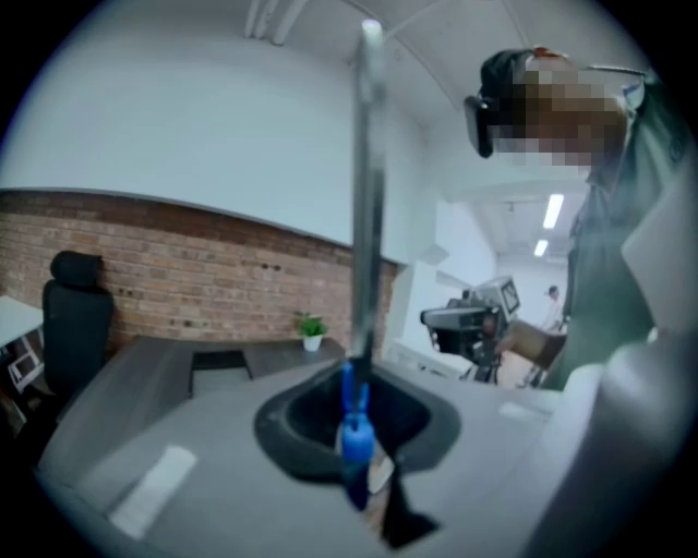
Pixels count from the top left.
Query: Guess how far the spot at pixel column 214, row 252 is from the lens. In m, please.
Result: That's 0.670m.
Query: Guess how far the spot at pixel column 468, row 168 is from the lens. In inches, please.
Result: It's roughly 41.5in from the lens.
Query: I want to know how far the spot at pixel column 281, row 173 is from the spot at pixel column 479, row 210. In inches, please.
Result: Around 149.2in.
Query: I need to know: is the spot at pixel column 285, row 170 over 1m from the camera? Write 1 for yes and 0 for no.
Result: 0
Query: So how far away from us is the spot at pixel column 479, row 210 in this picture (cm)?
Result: That's 277.3cm.
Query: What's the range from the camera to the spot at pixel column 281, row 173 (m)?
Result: Roughly 0.694m from the viewpoint.
